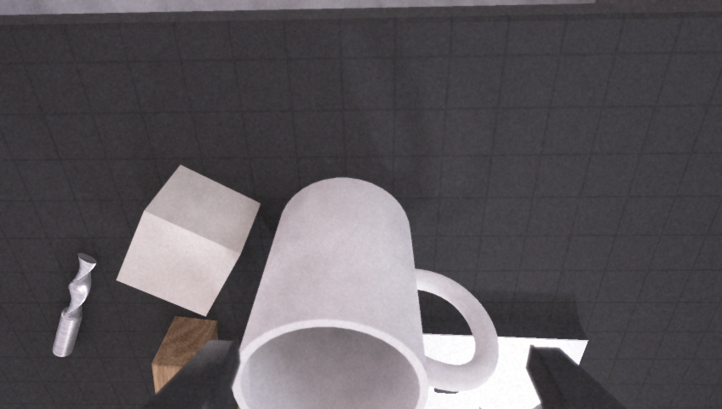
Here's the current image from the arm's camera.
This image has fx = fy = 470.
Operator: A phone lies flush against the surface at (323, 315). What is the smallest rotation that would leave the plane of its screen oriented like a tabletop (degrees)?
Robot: 87
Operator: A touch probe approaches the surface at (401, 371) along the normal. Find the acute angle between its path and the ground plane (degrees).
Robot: 0
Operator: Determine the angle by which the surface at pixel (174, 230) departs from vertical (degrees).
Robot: 89
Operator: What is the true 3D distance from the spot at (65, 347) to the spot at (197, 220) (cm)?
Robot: 14.7
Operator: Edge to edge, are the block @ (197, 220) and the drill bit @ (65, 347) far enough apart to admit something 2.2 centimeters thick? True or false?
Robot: True
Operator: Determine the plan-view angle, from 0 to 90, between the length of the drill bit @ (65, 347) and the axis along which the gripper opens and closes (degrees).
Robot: 64
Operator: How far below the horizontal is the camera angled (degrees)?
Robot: 59
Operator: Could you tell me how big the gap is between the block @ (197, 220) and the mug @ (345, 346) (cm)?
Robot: 1.1
